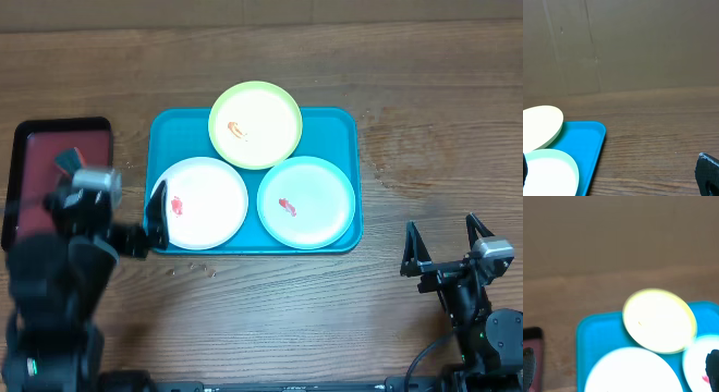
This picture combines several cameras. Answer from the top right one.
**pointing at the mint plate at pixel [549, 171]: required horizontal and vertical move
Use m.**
Left by 0.116 m / down by 0.196 m.

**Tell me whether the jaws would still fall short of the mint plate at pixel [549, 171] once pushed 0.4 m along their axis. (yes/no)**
No.

